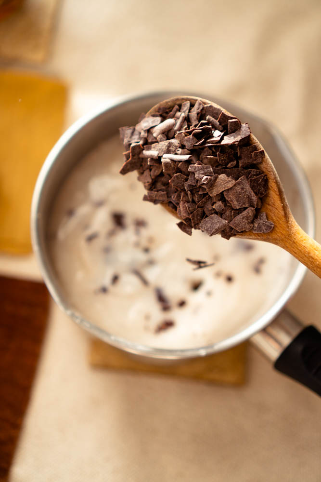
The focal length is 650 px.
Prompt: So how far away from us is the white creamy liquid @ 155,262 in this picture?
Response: 36.4 cm

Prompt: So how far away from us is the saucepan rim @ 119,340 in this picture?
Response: 33.1 cm

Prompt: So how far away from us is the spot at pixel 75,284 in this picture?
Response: 36.3 cm

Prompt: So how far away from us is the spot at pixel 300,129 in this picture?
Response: 42.0 cm

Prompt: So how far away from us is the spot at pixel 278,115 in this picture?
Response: 42.3 cm

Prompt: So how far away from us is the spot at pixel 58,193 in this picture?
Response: 37.6 cm

